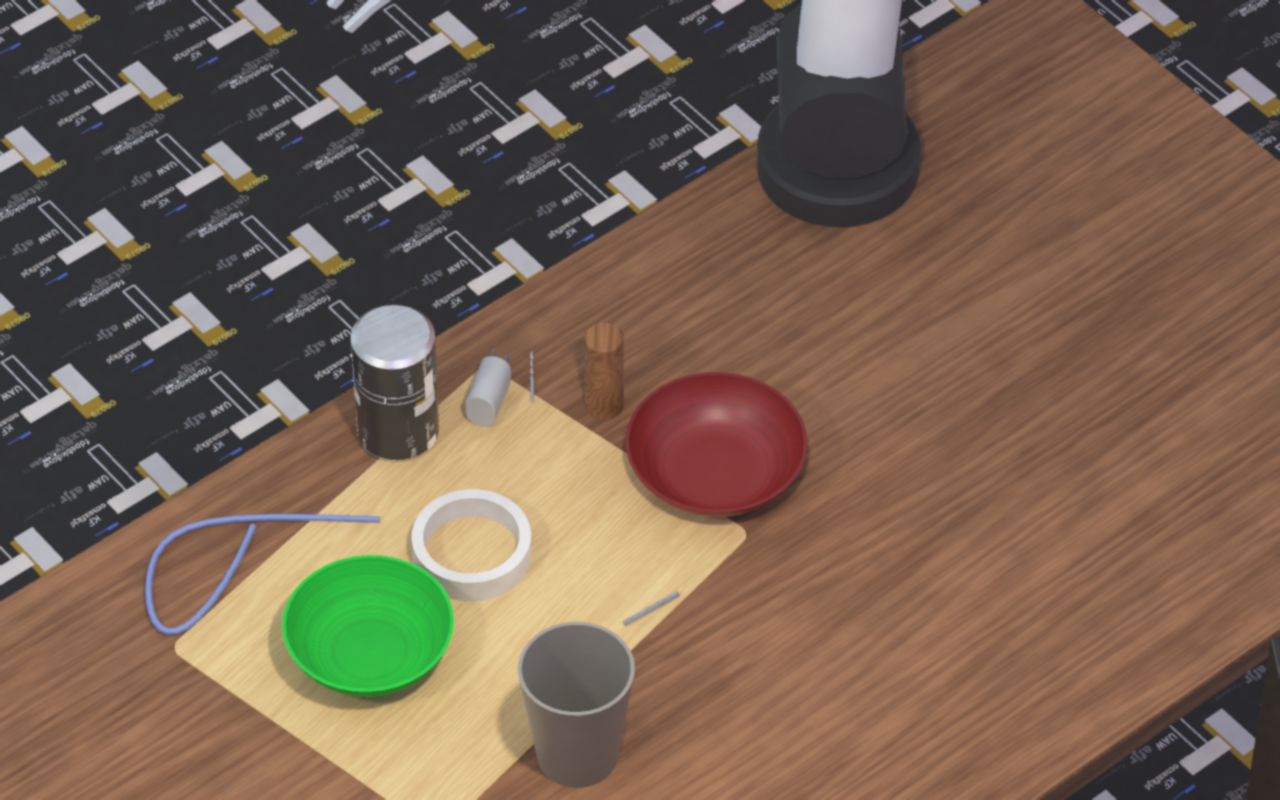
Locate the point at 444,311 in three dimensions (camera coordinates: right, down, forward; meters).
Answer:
(-0.201, -0.091, 5.167)

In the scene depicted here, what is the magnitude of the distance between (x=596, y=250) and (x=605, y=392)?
7.38 inches

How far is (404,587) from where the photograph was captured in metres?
3.91

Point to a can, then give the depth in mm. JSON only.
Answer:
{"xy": [395, 382], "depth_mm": 3940}

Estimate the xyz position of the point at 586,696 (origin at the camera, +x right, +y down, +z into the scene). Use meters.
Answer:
(-0.041, 0.226, 3.829)

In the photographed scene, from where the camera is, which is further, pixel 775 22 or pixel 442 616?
pixel 775 22

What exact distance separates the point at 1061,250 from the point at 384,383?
1.984ft

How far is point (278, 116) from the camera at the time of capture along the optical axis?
5.34 metres

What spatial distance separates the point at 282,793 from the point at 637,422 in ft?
1.42

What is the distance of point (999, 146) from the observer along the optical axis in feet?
13.92

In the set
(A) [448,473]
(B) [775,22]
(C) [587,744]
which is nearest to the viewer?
(C) [587,744]

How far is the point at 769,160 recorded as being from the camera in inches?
164.74

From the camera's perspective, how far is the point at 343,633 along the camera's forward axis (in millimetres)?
3903

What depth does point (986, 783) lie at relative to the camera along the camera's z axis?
381.8 centimetres

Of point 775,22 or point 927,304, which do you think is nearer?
point 927,304

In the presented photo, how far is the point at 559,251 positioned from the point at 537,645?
1.49 meters

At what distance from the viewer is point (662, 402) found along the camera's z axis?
158.41 inches

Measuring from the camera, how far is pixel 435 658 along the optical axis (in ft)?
12.61
